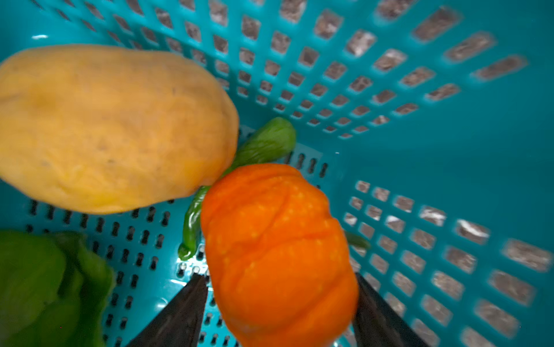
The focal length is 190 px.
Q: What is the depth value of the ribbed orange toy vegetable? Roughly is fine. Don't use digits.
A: sixty-two millimetres
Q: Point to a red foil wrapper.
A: red foil wrapper not visible
